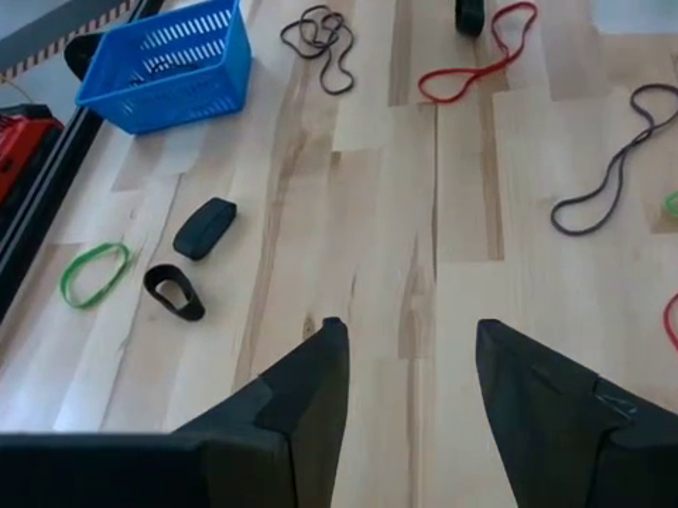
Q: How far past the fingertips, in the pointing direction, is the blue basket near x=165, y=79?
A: ~12.7 in
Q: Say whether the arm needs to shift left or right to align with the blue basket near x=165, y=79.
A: left
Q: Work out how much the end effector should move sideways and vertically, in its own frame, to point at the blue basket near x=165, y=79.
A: 7.5 in to the left; 2.6 in up
